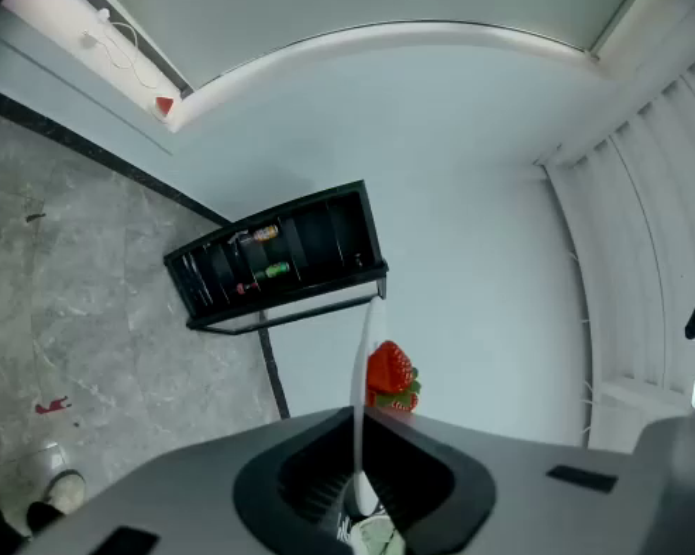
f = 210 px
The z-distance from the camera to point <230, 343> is 4 feet.
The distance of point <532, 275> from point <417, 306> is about 3 feet.
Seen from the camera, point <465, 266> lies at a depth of 5 feet.
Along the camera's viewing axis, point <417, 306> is 5 feet out.
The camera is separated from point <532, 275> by 4 feet.
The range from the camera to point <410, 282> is 5 feet.
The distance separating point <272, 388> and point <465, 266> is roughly 6 feet.
